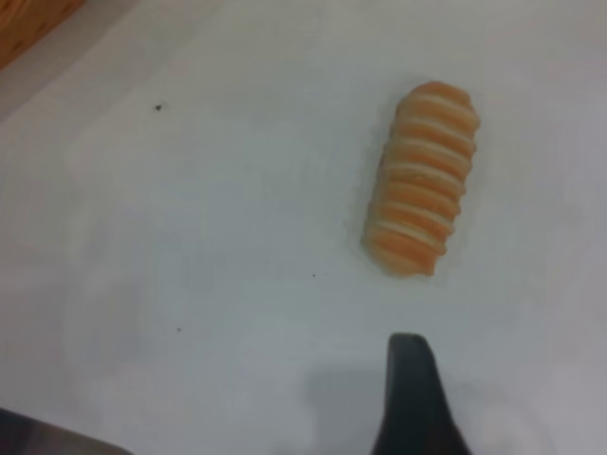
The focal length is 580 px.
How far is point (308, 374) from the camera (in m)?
0.406
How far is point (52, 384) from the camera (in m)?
0.401
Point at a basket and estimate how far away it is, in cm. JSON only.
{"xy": [28, 25], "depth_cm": 41.8}
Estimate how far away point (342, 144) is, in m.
0.448
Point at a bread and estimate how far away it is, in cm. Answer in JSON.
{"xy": [422, 180], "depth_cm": 39.7}
